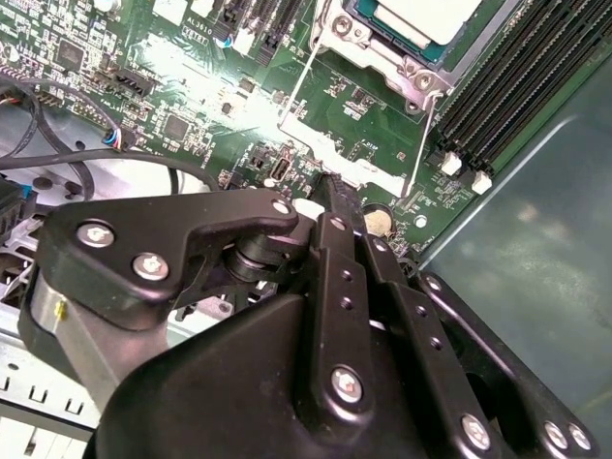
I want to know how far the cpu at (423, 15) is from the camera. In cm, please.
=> 16.4 cm
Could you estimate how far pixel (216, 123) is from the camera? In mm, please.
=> 204 mm
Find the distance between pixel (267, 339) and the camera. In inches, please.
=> 3.0 in
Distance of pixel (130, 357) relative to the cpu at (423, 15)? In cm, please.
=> 17.2 cm
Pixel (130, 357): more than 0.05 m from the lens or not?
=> yes
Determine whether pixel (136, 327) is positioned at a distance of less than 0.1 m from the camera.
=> yes
